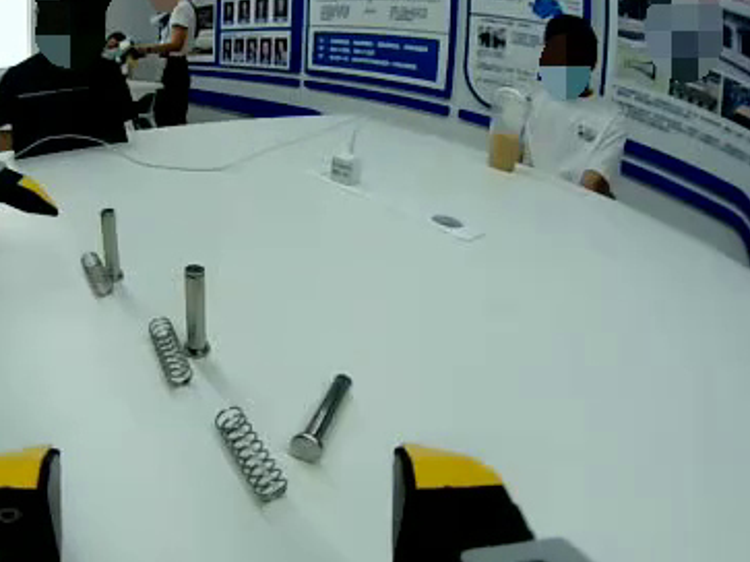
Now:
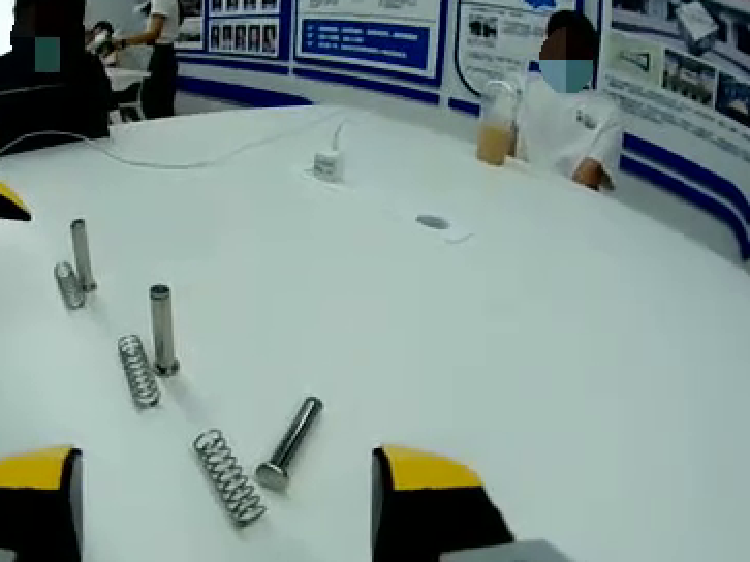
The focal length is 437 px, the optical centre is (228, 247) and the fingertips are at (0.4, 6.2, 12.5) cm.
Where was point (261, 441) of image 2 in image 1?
[289, 417]
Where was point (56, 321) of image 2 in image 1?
[84, 307]
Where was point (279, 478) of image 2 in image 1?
[314, 448]
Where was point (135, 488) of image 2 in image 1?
[163, 464]
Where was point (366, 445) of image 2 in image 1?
[389, 444]
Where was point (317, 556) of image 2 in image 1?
[338, 540]
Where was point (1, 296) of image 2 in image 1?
[25, 286]
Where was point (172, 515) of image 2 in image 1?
[200, 490]
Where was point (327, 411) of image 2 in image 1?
[354, 389]
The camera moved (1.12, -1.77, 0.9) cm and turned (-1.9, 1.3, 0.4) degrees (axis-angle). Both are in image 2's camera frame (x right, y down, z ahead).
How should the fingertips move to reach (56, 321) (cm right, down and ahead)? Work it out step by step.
Same point in image 1: (84, 307)
Lens distortion: small
With the camera's turn undone = (84, 307) rotated by (1.9, -1.3, -0.4) degrees = (74, 294)
Parallax in y = 294 - 321 = -27 px
Pixels from centre = 294 - 247 = 47 px
Depth = (focal length × move down - pixels from centre × move ahead) / parallax = (437 × (-1.77) - 47 × 0.9) / (-27) = (-773.49 - 42.3) / (-27) = -815.79 / (-27) = 30.2 cm
Right of the camera ≈ -12.7 cm
Down from the camera ≈ 5.4 cm
Offset = (right, down, depth) - fingertips = (-12.7, 5.4, 30.2) - (0.4, 6.2, 12.5) = (-13.1, -0.8, 17.7) cm
Between the fingers? no
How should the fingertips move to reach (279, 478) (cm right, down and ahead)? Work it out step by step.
Same point in image 1: (314, 448)
Lens distortion: too large to triangulate
Depth by eye ≈ 18.1 cm
Right of the camera ≈ 2.4 cm
Down from the camera ≈ 10.7 cm
Offset = (right, down, depth) - fingertips = (2.4, 10.7, 18.1) - (0.4, 6.2, 12.5) = (2.0, 4.5, 5.6) cm
Between the fingers? no
